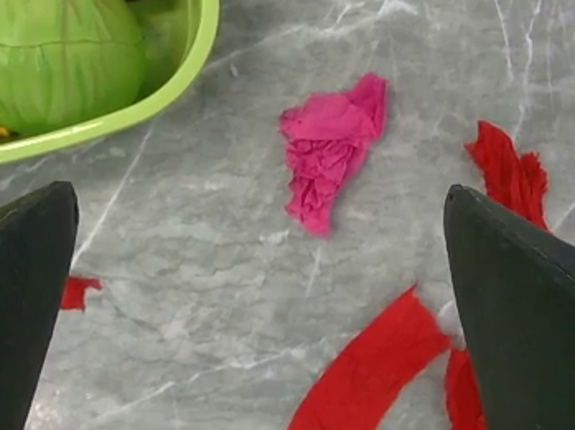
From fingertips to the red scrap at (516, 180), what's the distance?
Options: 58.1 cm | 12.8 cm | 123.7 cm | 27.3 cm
27.3 cm
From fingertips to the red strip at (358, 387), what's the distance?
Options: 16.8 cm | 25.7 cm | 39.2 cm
25.7 cm
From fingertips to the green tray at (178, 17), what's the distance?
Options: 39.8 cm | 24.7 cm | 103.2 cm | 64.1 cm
24.7 cm
